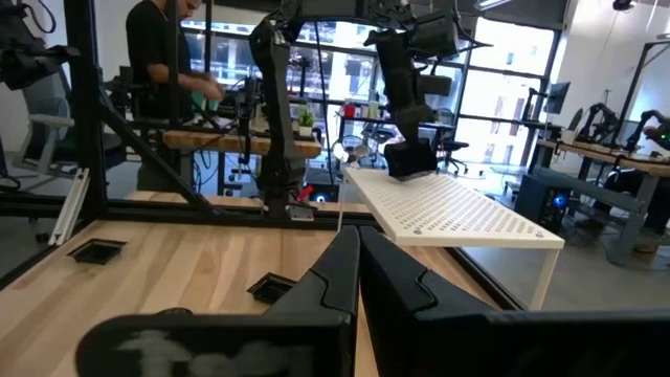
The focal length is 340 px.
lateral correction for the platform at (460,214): Right.
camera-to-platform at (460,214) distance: 48.9 centimetres.
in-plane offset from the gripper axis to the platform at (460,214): Right: 17.1 centimetres, down: 15.4 centimetres.
